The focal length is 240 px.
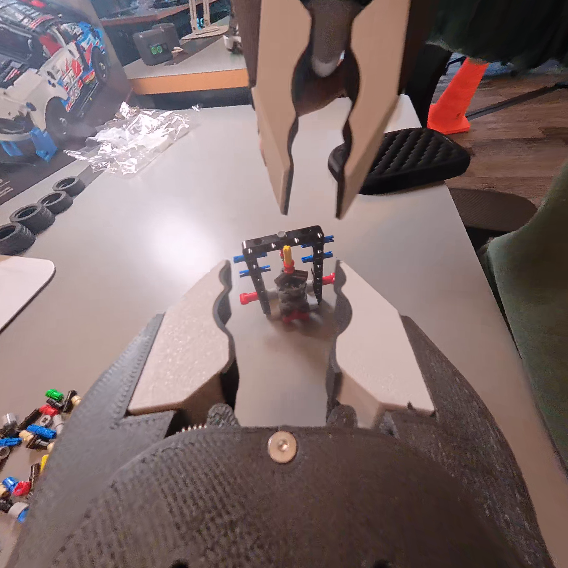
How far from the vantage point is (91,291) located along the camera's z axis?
26.6 centimetres

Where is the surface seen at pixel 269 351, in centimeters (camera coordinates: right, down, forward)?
(-1.2, 5.8, 20.5)

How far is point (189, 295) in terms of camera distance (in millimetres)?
101

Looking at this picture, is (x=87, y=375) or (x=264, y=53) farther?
(x=87, y=375)

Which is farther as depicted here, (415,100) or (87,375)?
(415,100)

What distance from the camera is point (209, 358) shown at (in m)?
0.074

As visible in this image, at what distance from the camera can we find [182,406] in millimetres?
61

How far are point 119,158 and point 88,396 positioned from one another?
1.742ft

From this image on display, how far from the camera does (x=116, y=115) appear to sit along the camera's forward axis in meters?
0.530

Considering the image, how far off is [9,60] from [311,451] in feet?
2.186

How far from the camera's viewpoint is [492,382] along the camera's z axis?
17.3 centimetres

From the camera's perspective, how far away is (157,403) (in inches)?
2.43

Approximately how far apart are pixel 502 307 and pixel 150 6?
13.881 ft

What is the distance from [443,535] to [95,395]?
8.1 cm

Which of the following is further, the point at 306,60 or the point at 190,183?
the point at 190,183

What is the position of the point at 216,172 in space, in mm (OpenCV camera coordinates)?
(-113, -187, 398)

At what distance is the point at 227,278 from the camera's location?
12.8cm
